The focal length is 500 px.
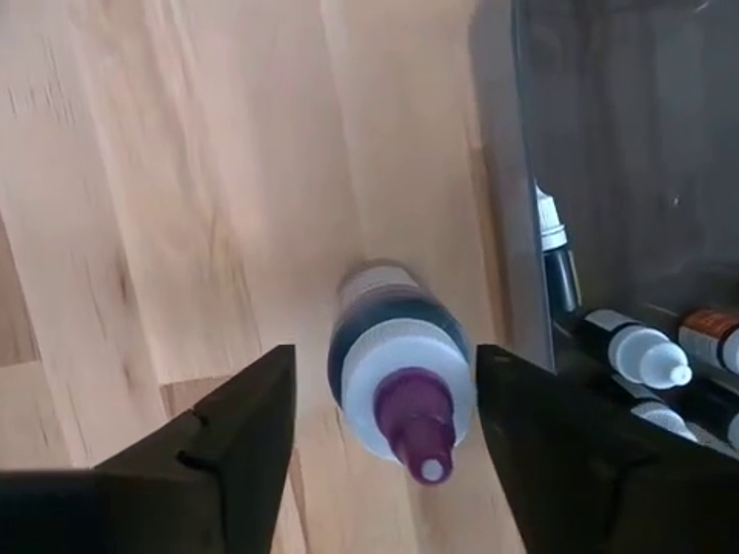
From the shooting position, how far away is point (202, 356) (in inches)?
7.49

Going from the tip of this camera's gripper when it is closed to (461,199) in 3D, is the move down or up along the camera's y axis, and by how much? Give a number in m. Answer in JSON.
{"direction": "up", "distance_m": 0.048}

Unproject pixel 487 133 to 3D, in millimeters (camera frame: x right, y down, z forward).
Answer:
(43, -53, 183)

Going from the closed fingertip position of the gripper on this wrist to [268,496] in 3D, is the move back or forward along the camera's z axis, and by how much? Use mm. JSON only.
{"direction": "back", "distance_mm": 29}

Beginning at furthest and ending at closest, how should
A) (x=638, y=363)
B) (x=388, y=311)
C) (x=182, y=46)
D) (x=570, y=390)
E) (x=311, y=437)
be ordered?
(x=311, y=437)
(x=182, y=46)
(x=638, y=363)
(x=388, y=311)
(x=570, y=390)

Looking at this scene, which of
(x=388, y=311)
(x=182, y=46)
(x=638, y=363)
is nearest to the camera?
(x=388, y=311)

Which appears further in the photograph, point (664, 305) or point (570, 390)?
point (664, 305)

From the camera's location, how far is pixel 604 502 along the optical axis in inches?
2.49

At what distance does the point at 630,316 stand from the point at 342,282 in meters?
0.11

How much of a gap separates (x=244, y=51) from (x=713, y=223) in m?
0.18

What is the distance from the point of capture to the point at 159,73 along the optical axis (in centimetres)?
17.6

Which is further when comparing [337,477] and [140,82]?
[337,477]

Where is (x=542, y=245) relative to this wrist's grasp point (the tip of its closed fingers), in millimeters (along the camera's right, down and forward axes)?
(53, -30, 59)

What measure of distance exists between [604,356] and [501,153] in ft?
0.26

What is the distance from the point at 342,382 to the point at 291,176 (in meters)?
0.10

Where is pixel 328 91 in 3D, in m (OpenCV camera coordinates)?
(-0.015, -0.067, 0.179)

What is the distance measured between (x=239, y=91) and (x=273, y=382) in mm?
132

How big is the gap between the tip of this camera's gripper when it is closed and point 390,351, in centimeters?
1.5

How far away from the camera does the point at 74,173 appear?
17.9 cm

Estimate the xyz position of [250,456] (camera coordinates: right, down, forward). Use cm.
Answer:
(-1.7, 2.6, 7.0)

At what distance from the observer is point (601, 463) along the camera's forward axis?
0.06 m

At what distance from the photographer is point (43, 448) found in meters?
0.19

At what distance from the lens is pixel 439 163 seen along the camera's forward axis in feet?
0.60

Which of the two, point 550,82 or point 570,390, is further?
point 550,82

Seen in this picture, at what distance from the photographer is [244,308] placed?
0.19 m

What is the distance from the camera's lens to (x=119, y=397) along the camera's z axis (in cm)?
19.1

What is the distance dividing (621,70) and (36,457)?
0.27 meters
